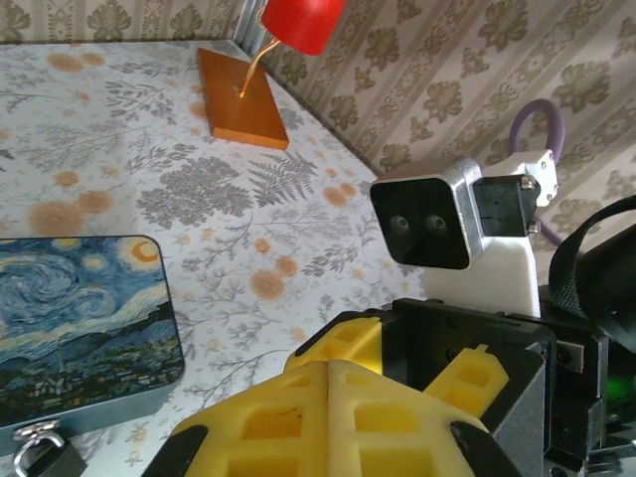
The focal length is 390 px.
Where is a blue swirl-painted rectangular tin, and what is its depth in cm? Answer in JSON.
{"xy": [91, 358], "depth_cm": 24.9}
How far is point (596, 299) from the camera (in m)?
0.170
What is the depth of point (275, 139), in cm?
59.7
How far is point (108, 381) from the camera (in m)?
0.245
